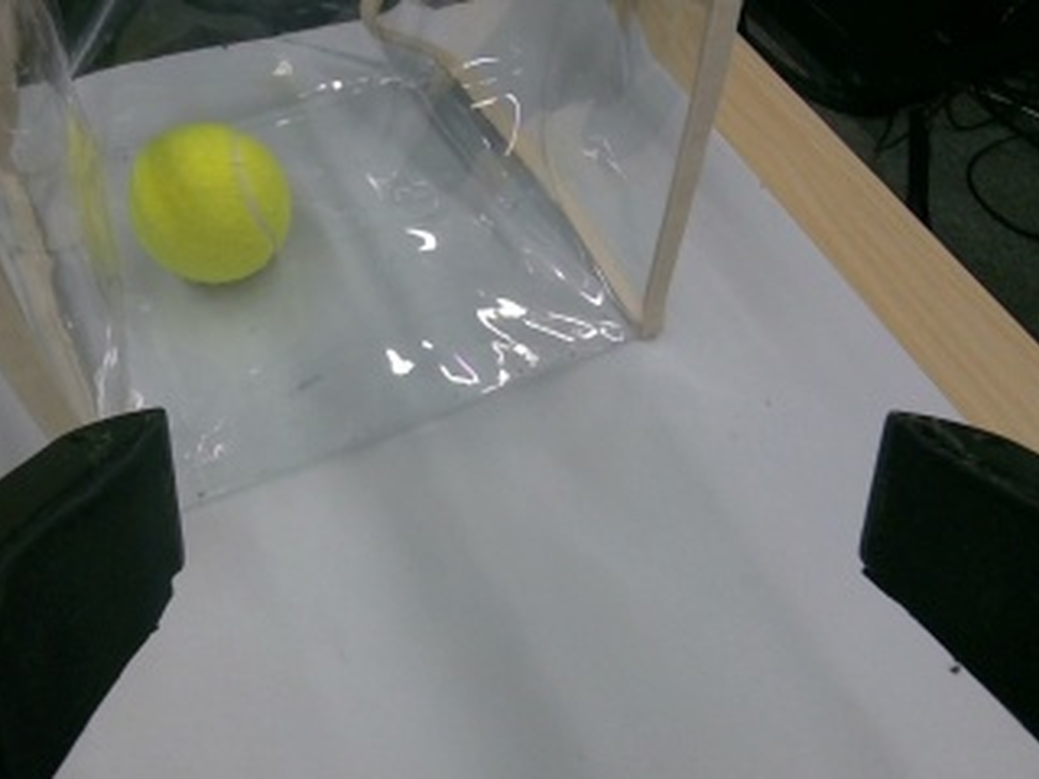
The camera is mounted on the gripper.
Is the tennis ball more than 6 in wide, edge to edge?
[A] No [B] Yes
[A]

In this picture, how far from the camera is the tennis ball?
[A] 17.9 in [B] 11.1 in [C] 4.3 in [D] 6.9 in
[B]

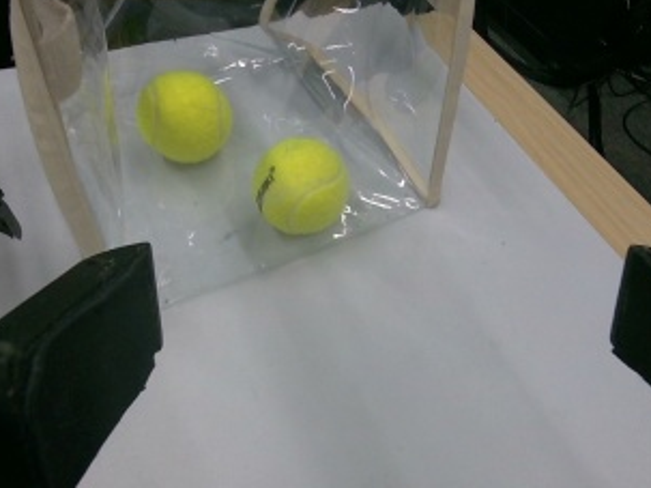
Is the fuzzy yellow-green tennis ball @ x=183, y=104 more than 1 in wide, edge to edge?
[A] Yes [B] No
[A]

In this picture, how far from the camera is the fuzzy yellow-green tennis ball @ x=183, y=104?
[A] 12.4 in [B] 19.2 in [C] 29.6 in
[A]

